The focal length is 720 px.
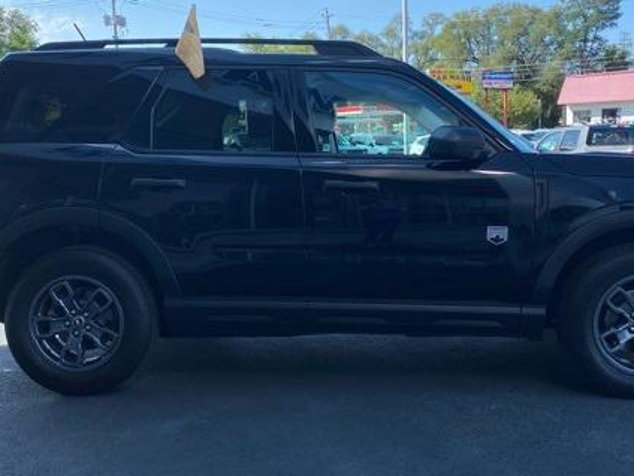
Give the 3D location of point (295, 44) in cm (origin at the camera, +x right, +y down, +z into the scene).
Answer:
(-14, -122, 449)

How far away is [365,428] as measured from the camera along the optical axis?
12.8ft

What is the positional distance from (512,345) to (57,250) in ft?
10.7

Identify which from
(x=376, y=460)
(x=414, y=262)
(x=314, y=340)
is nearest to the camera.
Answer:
(x=376, y=460)

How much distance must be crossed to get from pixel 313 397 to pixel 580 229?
1857 millimetres

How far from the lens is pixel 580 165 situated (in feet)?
13.3

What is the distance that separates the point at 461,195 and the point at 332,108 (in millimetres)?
929

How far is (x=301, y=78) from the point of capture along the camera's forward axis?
4.27 metres

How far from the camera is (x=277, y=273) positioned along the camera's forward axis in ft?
13.9

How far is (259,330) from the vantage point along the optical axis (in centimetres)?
439

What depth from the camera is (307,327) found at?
4316 millimetres

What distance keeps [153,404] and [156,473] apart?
91 cm

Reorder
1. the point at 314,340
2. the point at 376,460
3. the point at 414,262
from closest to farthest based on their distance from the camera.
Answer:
the point at 376,460 < the point at 414,262 < the point at 314,340

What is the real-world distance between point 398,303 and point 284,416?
91 centimetres

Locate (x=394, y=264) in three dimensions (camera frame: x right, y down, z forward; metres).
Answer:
(0.45, 0.15, 4.16)

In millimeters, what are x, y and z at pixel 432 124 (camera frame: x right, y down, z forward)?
(692, -675, 4242)

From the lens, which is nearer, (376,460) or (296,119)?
(376,460)

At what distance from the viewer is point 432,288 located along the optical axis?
4.17 meters

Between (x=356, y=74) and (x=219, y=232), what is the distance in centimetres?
125

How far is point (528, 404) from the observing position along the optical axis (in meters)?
4.16

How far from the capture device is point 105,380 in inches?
175

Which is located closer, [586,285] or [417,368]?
[586,285]
